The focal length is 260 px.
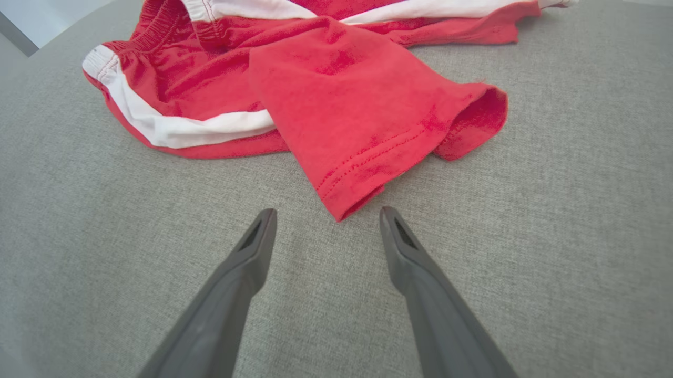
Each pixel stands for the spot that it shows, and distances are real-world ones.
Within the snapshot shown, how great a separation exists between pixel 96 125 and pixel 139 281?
6.07 inches

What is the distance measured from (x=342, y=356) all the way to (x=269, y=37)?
0.664 ft

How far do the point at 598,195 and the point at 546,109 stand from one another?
0.06 meters

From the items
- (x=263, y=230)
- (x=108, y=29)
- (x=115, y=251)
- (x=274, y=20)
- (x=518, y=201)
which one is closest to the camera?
(x=263, y=230)

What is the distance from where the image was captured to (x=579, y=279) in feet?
0.35

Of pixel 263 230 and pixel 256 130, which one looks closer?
pixel 263 230

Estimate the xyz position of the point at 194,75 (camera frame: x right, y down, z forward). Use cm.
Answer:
(-10.3, -10.1, 19.0)

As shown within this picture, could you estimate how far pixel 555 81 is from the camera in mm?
157

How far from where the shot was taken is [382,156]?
0.398ft

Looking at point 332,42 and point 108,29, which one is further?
point 108,29

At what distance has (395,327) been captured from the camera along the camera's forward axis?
0.376 feet

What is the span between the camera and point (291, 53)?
14.4 centimetres

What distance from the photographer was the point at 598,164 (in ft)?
0.42

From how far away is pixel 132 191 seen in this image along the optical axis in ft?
0.56

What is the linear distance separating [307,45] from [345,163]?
0.08m

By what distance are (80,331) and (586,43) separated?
0.39 metres

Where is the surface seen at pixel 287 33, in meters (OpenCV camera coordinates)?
(-0.030, -0.118, 0.168)

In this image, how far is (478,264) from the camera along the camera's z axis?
0.12m

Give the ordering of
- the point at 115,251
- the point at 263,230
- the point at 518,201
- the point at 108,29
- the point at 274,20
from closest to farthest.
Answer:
the point at 263,230, the point at 518,201, the point at 115,251, the point at 274,20, the point at 108,29

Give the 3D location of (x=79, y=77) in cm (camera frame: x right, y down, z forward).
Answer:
(-26.2, -13.8, 25.3)

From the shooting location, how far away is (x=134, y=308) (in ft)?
0.47

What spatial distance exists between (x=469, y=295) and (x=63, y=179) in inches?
11.42
